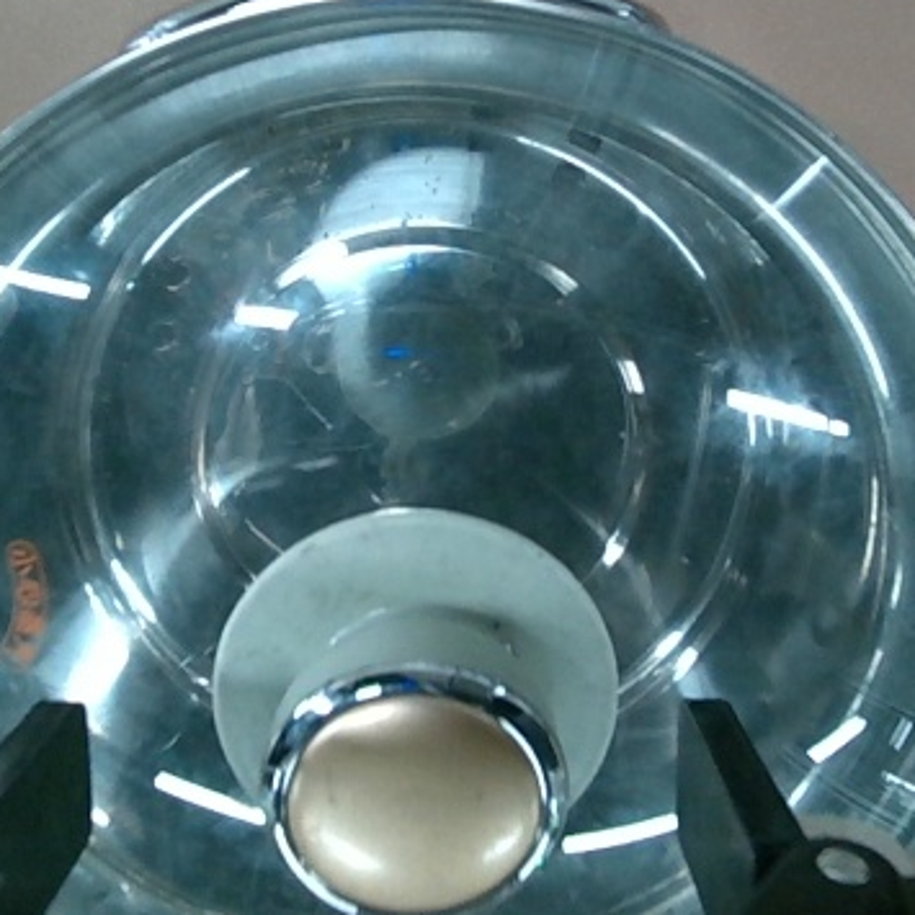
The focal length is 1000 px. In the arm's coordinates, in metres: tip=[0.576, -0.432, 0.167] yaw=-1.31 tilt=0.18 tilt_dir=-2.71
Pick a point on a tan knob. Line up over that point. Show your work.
Tan knob: pixel (416, 802)
Going straight down, the gripper lands at: (385, 721)
Gap right in the picture ≈ 0.006 m
Gap up in the picture ≈ 0.006 m, after correcting for the viewing angle (in raw pixels, the point is below the landing spot)
Picture right, in the arm's axes = (cos(yaw), sin(yaw)) = (cos(-1.31), sin(-1.31)) = (0.258, -0.966)
Picture up, in the arm's axes = (-sin(yaw), cos(yaw)) = (0.966, 0.258)
Move = gap right · picture right + gap up · picture up = 0.006 · (0.258, -0.966) + 0.006 · (0.966, 0.258) = (0.007, -0.004) m
New position = tip + move = (0.576, -0.432) + (0.007, -0.004) = (0.583, -0.436) m
Length of the move = √(0.007² + (-0.004)²) = 0.008 m
Lined up before the move (within 0.02 m)? 0.008 < 0.02, so yes
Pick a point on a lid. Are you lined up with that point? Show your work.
Lid: pixel (403, 235)
Going straight down, the gripper lands at: (385, 721)
Gap right in the picture ≈ 0.005 m
Gap up in the picture ≈ 0.073 m
Picture right, in the arm's axes = (cos(yaw), sin(yaw)) = (cos(-1.31), sin(-1.31)) = (0.258, -0.966)
Picture up, in the arm's axes = (-sin(yaw), cos(yaw)) = (0.966, 0.258)
Move = gap right · picture right + gap up · picture up = 0.005 · (0.258, -0.966) + 0.073 · (0.966, 0.258) = (0.072, 0.014) m
New position = tip + move = (0.576, -0.432) + (0.072, 0.014) = (0.648, -0.418) m
Length of the move = √(0.072² + 0.014²) = 0.073 m
Lined up (within 0.02 m)? 0.073 ≥ 0.02, so no
